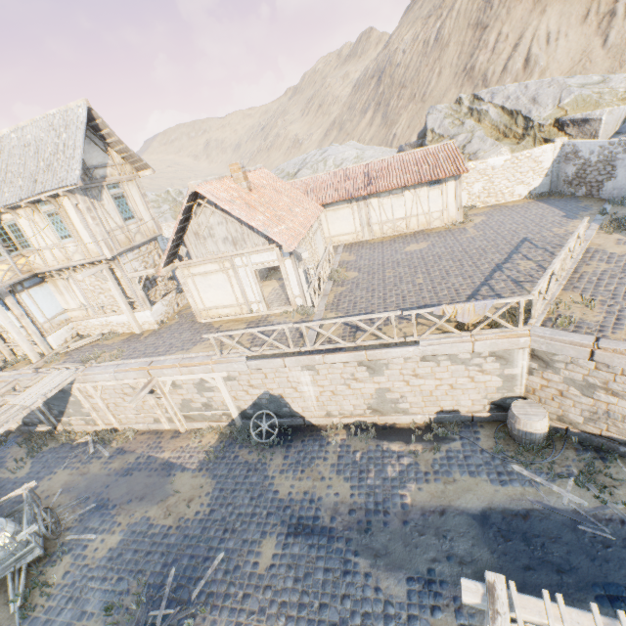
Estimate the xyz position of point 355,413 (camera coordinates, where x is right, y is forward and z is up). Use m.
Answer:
(1.59, 11.68, -3.74)

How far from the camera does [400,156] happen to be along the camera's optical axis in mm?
20891

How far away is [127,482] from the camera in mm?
11930

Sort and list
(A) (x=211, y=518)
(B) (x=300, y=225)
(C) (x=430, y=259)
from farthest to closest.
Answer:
(C) (x=430, y=259)
(B) (x=300, y=225)
(A) (x=211, y=518)

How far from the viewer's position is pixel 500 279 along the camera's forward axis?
12.2 m

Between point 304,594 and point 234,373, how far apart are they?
22.2 ft

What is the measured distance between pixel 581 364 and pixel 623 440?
2474 mm

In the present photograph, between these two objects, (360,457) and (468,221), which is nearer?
(360,457)

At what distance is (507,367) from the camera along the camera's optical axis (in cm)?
961

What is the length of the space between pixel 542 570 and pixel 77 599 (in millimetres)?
12017

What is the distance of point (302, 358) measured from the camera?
10711 millimetres

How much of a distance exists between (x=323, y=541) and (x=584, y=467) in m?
7.49

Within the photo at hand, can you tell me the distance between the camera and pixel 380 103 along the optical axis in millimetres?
59375

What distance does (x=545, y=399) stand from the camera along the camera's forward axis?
955cm

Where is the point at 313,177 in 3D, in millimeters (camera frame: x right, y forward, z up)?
(35, 22594, 9779)

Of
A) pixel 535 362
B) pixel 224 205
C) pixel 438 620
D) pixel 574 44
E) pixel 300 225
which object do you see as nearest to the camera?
pixel 438 620

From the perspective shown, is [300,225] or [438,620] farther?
[300,225]

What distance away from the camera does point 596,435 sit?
898 centimetres

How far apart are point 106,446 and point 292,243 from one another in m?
12.3

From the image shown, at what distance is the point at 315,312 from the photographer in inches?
524

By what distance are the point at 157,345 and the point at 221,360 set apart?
14.9ft

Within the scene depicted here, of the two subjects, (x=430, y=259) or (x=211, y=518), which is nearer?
(x=211, y=518)

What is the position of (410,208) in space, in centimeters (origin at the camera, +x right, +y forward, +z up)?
(615, 1977, 658)
